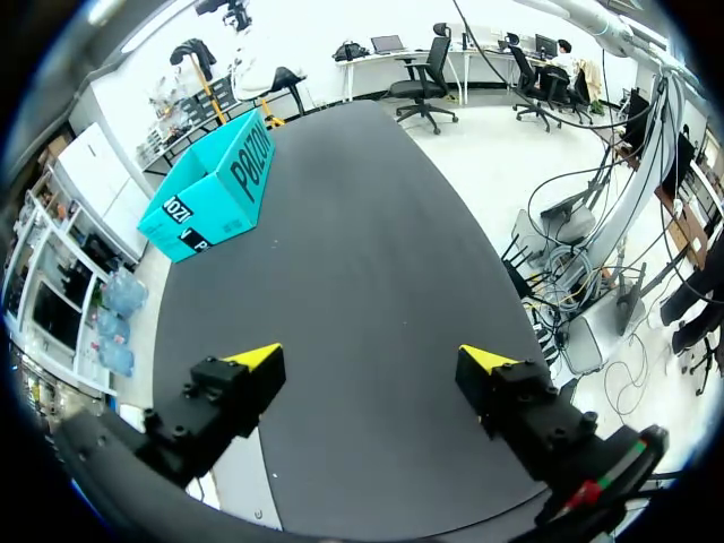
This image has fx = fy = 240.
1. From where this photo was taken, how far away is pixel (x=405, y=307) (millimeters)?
314 mm, roughly.
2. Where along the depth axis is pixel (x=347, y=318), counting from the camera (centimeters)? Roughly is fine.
I'd estimate 32 cm.
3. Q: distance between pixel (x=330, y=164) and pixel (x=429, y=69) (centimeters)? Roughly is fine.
188 cm or so.
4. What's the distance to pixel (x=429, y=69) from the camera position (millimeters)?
That's 1512 mm.
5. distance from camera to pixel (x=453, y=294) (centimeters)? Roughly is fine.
The camera is 31 cm from pixel (x=453, y=294).
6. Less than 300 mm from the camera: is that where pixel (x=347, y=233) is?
no
